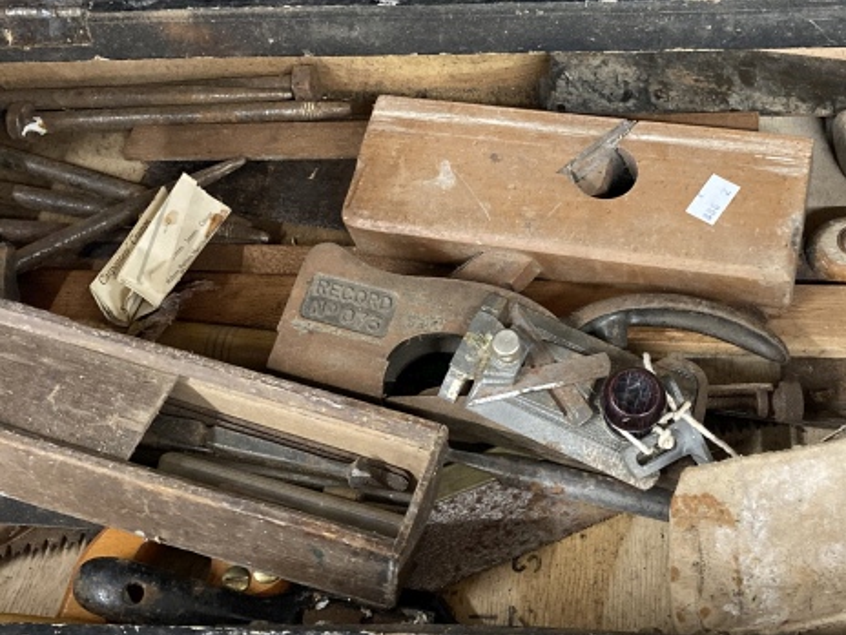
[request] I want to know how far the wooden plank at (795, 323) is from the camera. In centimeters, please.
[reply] 80.6
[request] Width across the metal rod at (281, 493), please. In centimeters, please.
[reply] 0.9
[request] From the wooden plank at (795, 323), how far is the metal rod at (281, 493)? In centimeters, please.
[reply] 25.3
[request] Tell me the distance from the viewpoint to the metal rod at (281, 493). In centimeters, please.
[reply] 76.9
